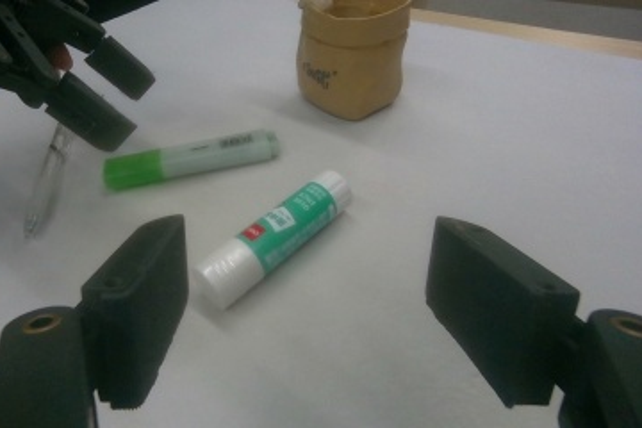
**Question:** Is the highlighter's width under 0.01 m?
**Answer:** No.

**Question:** how long is the highlighter
**Answer:** 0.122 m.

**Question:** Which has the larger depth value, the glue stick or the highlighter?
**Answer:** The highlighter.

